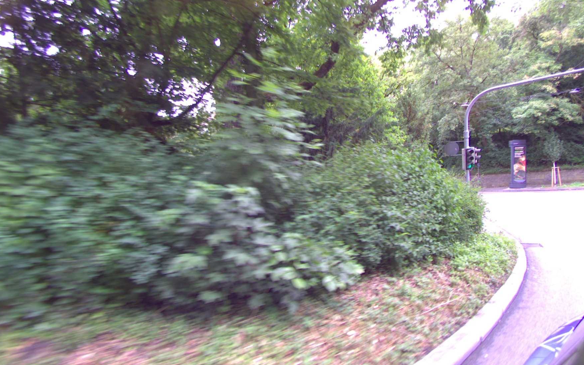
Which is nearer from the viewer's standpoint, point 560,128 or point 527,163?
point 527,163

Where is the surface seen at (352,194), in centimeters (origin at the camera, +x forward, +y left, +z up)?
(455, -84, -16)

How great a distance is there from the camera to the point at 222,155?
9.65 ft

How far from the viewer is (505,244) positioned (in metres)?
7.13

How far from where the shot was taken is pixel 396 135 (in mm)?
15527

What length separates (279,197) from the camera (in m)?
3.98

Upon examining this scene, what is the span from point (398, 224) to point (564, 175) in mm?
40195

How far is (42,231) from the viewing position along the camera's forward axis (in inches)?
102

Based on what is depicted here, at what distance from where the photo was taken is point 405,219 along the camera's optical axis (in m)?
5.19

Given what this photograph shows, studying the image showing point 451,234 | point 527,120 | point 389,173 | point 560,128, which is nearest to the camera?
point 389,173

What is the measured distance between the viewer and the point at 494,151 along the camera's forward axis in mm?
39189

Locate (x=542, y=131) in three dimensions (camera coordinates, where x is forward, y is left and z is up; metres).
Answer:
(34.07, -25.52, 5.02)

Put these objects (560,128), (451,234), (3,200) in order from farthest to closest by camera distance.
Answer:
(560,128) > (451,234) > (3,200)

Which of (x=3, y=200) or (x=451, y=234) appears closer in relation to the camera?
(x=3, y=200)

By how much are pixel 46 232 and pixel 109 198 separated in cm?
54

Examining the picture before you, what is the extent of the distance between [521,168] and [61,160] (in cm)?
3951

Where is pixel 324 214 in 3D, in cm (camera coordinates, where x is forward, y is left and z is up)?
(403, -40, -37)

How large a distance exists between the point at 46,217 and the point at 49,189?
0.35 meters

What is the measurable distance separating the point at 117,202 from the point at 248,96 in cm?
155

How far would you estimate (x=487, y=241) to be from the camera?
7.23m

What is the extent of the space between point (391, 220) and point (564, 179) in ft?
132

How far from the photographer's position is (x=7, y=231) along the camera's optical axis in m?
2.38

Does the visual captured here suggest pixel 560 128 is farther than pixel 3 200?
Yes
